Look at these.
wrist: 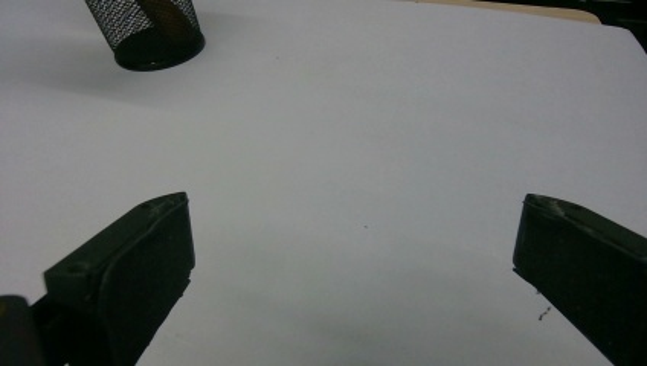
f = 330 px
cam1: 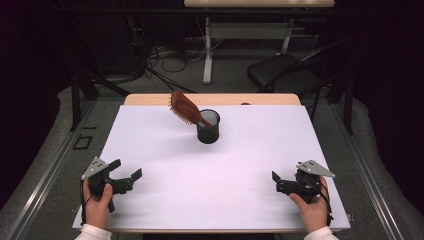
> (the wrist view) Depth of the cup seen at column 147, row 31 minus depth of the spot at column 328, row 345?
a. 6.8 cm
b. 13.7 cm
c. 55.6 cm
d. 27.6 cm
b
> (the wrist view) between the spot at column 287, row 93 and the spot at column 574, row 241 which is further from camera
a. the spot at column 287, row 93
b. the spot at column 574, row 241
a
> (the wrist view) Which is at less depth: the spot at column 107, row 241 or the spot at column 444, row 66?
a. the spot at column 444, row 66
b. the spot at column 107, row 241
b
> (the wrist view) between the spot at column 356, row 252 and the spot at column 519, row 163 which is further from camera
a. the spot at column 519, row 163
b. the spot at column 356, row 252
a
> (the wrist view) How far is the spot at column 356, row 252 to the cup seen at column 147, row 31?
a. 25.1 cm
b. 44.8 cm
a
